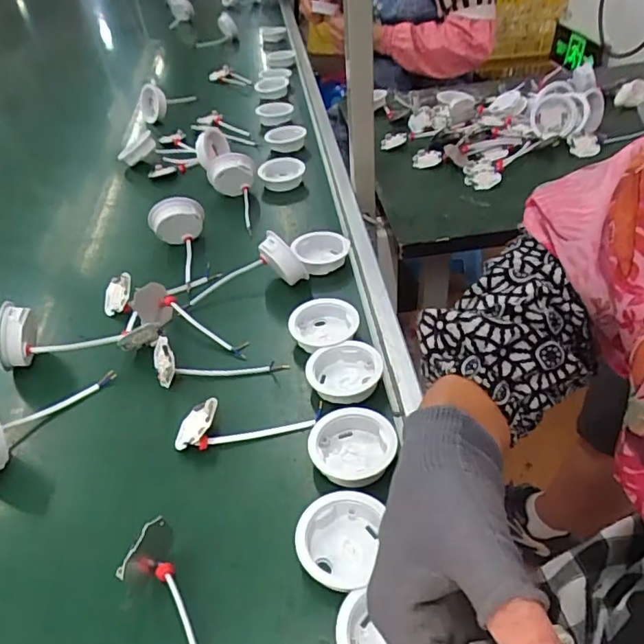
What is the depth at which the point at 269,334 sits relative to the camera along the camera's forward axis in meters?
0.604

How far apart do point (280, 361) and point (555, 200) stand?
0.301 meters

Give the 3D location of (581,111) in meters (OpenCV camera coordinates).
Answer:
(0.489, -0.396, 1.024)

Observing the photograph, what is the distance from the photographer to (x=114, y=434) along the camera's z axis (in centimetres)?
51.3

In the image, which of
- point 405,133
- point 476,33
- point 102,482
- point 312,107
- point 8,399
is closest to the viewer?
point 102,482

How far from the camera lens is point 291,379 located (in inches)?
21.60

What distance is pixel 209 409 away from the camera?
1.584ft

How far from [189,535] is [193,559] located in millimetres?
20

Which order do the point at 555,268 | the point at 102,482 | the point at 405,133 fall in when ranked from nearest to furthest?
the point at 555,268
the point at 102,482
the point at 405,133

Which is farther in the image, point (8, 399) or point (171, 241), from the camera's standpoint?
point (171, 241)

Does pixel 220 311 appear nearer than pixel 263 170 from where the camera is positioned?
Yes

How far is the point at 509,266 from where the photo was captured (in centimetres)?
37.2

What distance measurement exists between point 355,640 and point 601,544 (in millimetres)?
236

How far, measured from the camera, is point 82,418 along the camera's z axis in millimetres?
523

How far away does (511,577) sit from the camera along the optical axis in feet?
0.654

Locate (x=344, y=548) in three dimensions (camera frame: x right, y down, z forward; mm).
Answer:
(17, 167, 402)

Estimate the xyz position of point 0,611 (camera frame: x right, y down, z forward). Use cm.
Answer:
(-23.7, 21.4, 40.1)

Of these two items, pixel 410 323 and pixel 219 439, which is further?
pixel 410 323

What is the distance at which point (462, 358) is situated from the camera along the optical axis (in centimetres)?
31.7

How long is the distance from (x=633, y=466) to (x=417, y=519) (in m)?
0.179

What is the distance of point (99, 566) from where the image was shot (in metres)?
0.415

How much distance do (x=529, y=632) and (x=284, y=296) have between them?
0.499 m

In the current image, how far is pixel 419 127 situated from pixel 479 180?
242 mm
